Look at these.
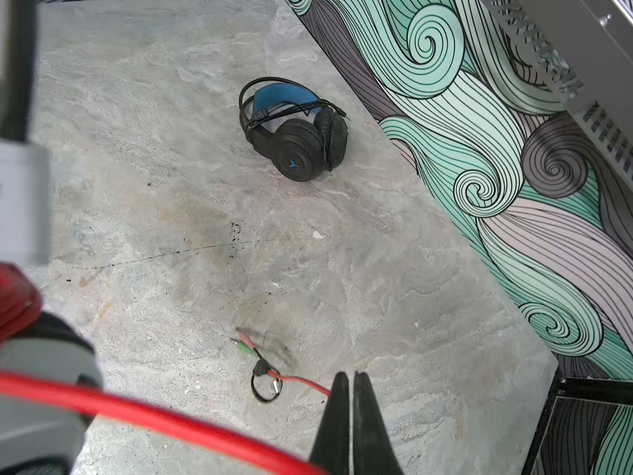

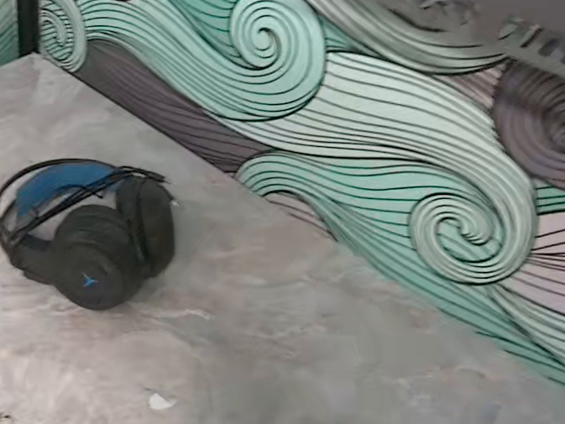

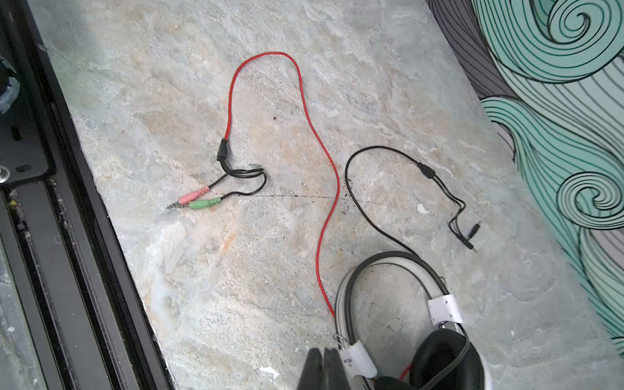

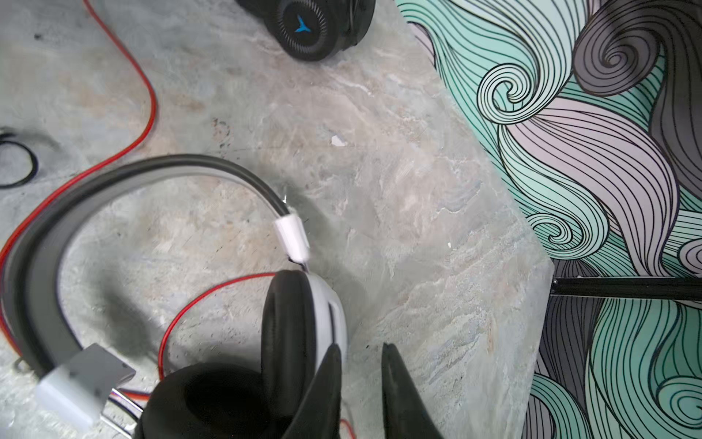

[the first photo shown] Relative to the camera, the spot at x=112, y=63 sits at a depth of 0.50 meters.
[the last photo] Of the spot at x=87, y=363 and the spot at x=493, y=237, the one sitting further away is the spot at x=493, y=237.
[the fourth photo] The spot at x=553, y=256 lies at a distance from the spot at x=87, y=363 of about 0.81 meters.
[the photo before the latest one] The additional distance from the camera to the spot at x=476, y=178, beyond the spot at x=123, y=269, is 0.25 meters.
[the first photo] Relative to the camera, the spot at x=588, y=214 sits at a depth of 0.42 meters.
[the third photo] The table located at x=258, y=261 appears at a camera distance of 0.33 meters.
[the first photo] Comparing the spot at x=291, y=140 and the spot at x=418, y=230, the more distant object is the spot at x=418, y=230.
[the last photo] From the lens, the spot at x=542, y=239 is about 0.62 meters away.
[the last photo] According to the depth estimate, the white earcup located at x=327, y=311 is 0.18 meters from the camera.
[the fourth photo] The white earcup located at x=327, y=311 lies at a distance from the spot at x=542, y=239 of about 0.65 meters.
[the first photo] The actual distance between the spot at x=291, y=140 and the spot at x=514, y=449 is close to 0.66 meters.
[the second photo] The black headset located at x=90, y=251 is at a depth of 0.52 meters.
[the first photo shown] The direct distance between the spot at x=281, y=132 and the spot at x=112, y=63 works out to 0.31 meters.
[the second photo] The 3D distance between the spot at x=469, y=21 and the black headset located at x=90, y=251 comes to 0.36 meters.
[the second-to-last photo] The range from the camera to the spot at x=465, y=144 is 0.55 meters.
